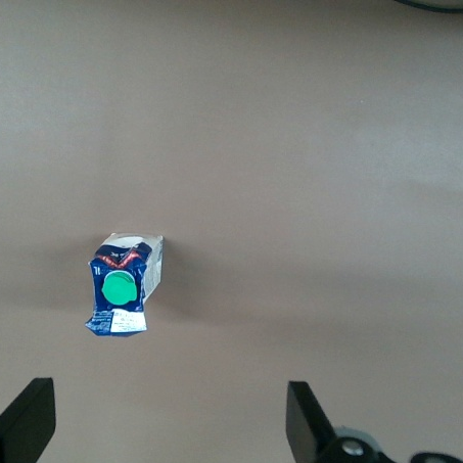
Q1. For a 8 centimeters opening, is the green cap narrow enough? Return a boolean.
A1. true

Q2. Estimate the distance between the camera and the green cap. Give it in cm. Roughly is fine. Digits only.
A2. 40

